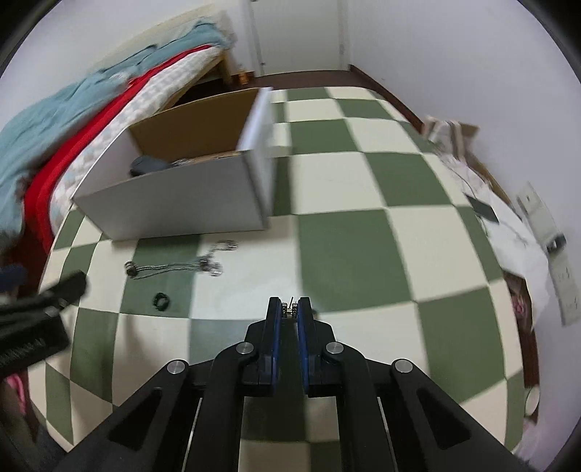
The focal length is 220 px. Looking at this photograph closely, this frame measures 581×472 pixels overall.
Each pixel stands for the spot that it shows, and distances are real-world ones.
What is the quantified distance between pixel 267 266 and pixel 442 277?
0.424 ft

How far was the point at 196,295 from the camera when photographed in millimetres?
148

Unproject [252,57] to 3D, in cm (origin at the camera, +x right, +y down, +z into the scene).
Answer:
(-34.3, -179.4, 154.6)

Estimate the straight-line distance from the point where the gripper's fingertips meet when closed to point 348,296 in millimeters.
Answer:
38

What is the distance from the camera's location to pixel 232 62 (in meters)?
1.55

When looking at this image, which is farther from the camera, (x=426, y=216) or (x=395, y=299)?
(x=426, y=216)

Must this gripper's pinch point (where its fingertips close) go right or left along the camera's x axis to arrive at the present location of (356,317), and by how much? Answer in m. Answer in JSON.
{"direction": "right", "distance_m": 0.041}

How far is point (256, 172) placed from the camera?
0.13m

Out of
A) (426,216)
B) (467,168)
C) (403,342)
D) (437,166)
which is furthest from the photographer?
(467,168)

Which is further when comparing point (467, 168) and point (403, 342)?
point (467, 168)

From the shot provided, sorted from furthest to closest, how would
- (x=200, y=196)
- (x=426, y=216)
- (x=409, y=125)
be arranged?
1. (x=409, y=125)
2. (x=426, y=216)
3. (x=200, y=196)

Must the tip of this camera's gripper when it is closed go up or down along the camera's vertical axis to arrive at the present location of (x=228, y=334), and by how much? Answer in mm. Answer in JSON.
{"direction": "down", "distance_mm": 19}

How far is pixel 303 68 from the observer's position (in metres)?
1.69

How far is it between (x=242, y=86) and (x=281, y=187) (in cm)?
202.1

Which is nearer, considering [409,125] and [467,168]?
[409,125]

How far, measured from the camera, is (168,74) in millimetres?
682

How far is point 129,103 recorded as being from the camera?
48.8cm

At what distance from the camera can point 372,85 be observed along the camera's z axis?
136.9cm

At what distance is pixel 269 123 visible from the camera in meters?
0.17

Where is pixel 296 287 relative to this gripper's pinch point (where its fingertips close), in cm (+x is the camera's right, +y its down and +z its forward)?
(0.4, -1.0, 1.6)

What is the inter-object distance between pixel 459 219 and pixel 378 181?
86mm

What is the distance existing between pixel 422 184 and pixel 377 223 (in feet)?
0.25

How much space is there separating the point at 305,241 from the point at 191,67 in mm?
1269

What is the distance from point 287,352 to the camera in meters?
0.12

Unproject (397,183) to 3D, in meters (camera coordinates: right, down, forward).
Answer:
(0.101, -0.058, 0.186)

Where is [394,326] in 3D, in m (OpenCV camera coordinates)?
(0.066, 0.050, 0.123)

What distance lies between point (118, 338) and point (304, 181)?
0.702 feet
